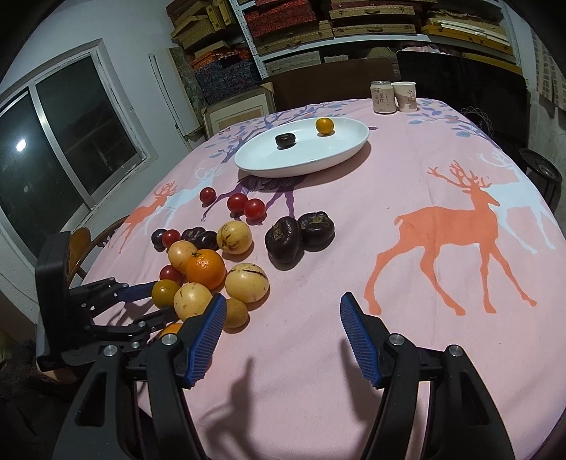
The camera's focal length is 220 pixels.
Question: What's the depth of the point at (x=353, y=248) in this frame? Roughly is fine. Spell it out.
Answer: two hundred eight millimetres

Question: What's the depth to the point at (x=414, y=160)? Roughly is fine. Spell it out.
Answer: two hundred eighty millimetres

Question: Looking at this photo, what's the depth of the point at (x=351, y=121)? Roughly is fine. Spell it out.
Answer: three hundred eighty-eight millimetres

